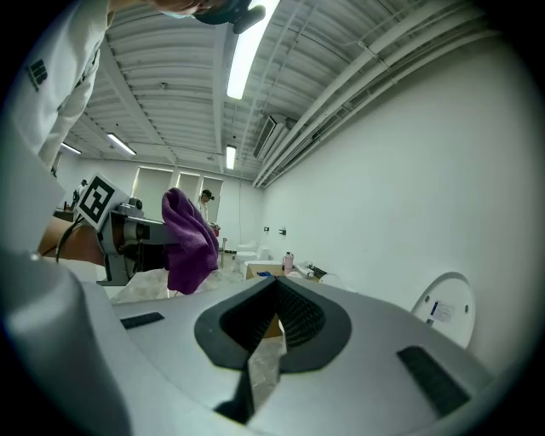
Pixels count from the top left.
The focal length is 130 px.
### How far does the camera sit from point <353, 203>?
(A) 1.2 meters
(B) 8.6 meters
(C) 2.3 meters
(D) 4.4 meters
(A)

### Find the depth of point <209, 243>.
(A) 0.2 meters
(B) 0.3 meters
(A)

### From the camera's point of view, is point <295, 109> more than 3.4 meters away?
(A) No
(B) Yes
(A)

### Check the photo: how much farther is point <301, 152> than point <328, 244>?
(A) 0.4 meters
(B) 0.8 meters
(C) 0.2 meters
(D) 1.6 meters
(B)

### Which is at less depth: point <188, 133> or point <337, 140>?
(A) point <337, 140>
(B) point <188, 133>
(A)

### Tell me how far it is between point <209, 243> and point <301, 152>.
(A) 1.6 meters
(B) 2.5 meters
(B)

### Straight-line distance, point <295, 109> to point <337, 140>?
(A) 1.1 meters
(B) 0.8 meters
(B)

